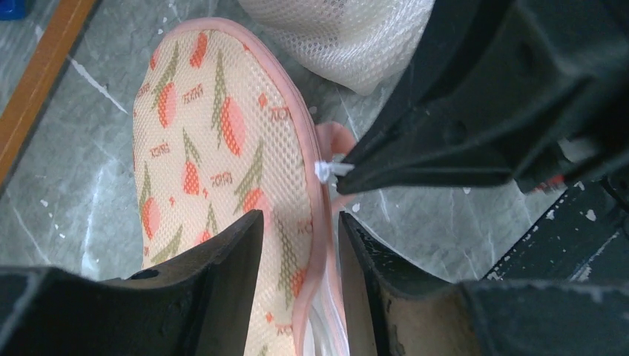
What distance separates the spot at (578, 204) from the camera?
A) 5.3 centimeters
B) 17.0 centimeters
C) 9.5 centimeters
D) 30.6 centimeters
D
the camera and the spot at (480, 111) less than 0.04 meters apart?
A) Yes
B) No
B
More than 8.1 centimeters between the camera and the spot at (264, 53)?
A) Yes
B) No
A
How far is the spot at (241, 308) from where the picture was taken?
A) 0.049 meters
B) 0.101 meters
B
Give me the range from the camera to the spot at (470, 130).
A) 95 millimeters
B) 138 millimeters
A
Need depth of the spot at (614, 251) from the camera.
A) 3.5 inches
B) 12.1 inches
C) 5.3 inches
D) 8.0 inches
B
